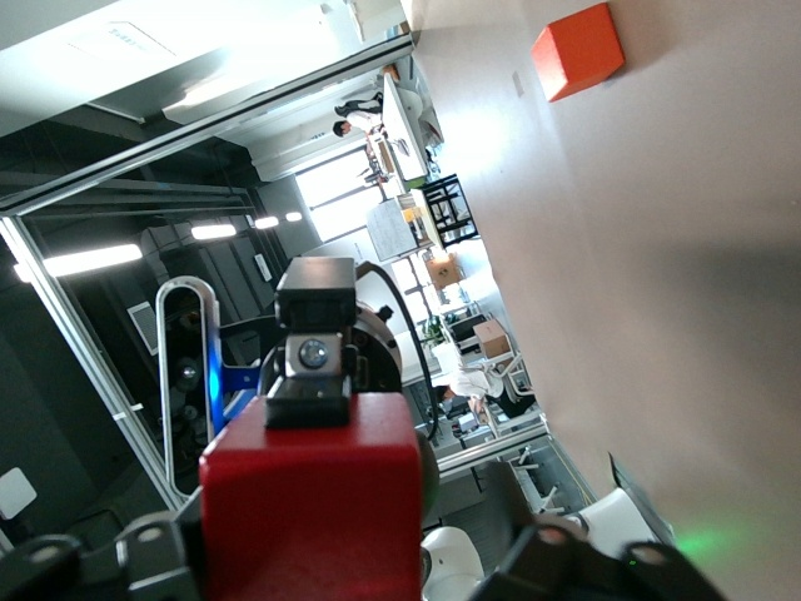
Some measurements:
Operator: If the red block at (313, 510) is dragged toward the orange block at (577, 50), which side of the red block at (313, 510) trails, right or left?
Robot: left
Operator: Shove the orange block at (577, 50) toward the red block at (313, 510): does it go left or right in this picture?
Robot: left
